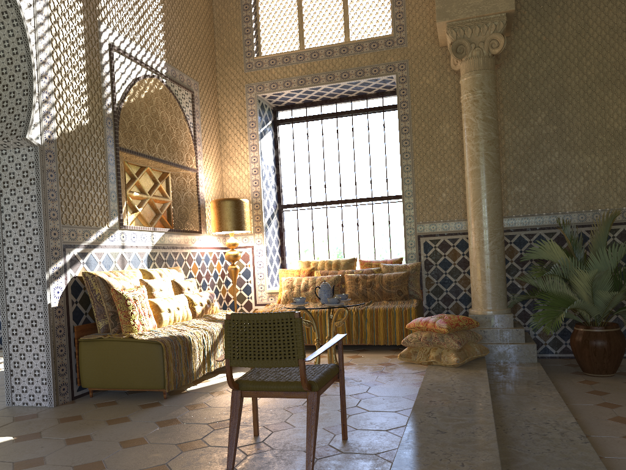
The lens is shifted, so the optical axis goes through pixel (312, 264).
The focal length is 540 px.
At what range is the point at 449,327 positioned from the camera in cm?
759

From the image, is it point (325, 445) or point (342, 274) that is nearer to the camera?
point (325, 445)

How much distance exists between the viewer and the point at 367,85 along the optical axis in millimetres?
10735

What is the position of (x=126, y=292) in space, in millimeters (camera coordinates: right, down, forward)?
(-2347, 346, 6801)

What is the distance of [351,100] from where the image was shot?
1142cm

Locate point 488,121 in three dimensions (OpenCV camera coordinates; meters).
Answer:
(2.87, -2.35, 8.86)

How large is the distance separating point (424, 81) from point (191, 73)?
4.34m

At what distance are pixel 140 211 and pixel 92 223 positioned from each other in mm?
1542

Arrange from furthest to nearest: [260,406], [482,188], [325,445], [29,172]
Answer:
[482,188] > [29,172] > [260,406] > [325,445]

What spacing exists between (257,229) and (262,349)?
705 cm

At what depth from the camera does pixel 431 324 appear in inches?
307

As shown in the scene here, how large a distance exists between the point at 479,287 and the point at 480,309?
356 millimetres

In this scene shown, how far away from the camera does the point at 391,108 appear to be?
36.5ft

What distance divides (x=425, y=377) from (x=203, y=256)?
16.7 ft

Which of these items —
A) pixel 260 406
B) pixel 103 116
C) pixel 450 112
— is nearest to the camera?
pixel 260 406

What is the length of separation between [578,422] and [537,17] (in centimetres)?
705

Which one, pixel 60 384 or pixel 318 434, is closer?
pixel 318 434

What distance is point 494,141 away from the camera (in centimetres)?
889

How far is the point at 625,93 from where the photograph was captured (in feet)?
29.9

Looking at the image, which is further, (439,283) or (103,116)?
(439,283)

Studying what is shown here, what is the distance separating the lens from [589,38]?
9.23 metres

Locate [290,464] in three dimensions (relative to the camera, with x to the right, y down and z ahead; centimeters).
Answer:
(-17, 155, 423)

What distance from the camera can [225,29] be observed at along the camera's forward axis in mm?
11088
